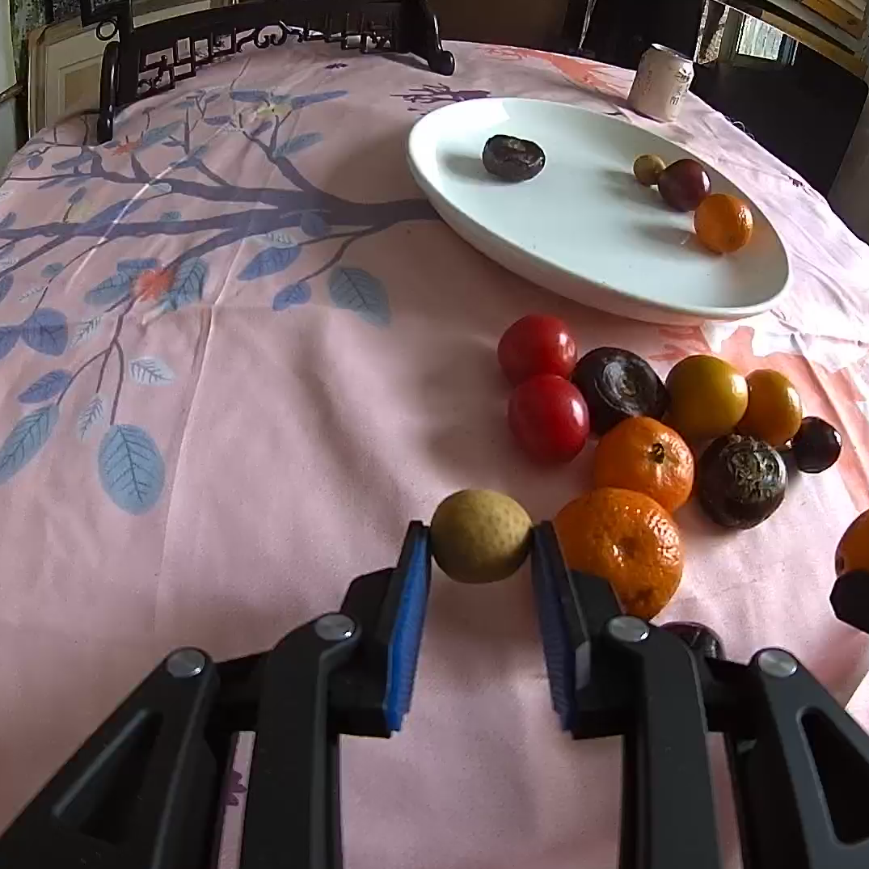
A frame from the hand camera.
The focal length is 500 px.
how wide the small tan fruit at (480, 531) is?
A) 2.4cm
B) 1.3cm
A) 2.4cm
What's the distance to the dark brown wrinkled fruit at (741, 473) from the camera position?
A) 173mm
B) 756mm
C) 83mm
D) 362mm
A) 173mm
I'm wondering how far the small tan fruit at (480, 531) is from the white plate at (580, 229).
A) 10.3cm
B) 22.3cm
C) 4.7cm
B) 22.3cm
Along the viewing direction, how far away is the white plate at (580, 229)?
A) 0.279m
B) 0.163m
A) 0.279m
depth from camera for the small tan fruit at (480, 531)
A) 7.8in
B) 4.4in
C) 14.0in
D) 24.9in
B) 4.4in
